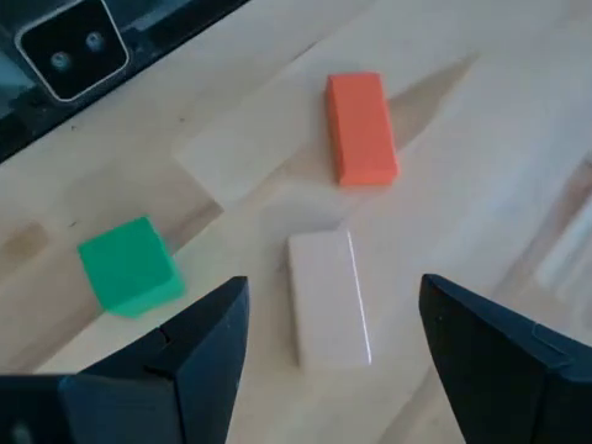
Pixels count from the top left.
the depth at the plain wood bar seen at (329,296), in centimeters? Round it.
18 centimeters.
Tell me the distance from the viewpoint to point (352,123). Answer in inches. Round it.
8 inches.
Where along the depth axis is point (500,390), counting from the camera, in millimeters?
70 millimeters.
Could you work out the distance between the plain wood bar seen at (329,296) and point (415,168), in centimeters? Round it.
9 centimeters.
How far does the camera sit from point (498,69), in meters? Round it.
0.25 meters.
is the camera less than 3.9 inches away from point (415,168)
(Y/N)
N.
